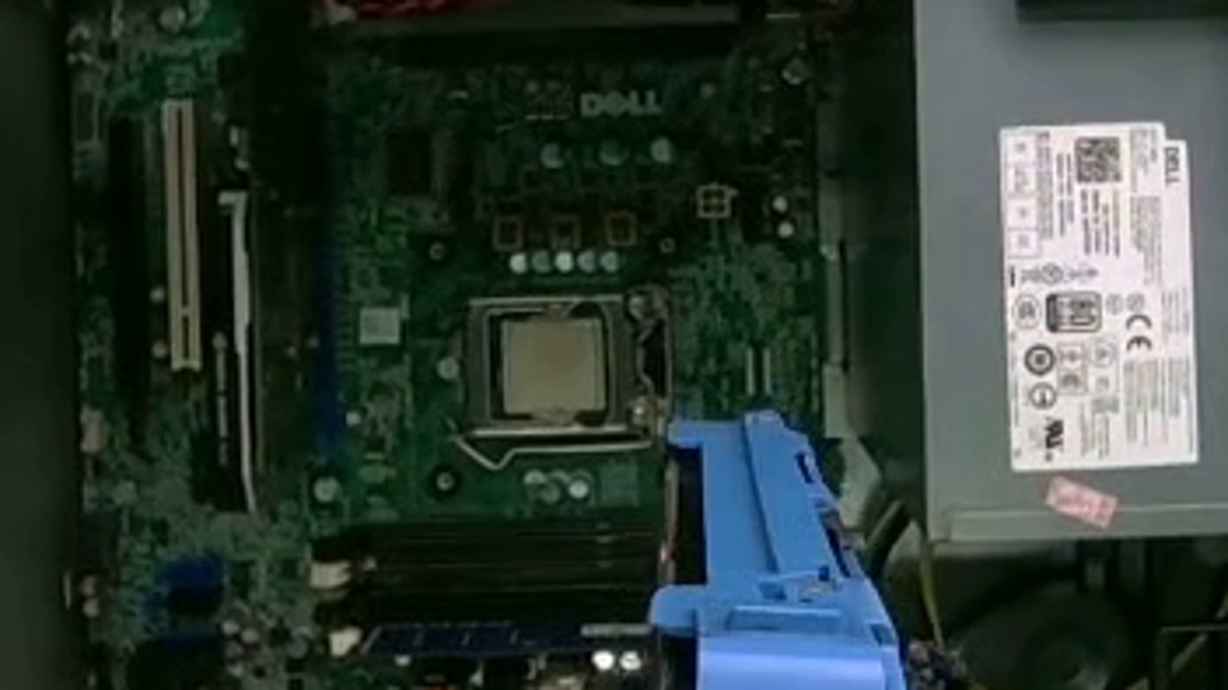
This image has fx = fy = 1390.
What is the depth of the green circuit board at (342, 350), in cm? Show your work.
Real span ≈ 24.2 cm
Endpoints: (81, 355), (822, 341)
Span in pixels = √((822 - 81)² + (355 - 341)²) = 741 px
Depth = focal length × real span / span in pixels = 1390 × 24.2 / 741 = 45.4 cm
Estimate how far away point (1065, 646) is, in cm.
45.8
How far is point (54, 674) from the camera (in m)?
0.427
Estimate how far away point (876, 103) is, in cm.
37.7
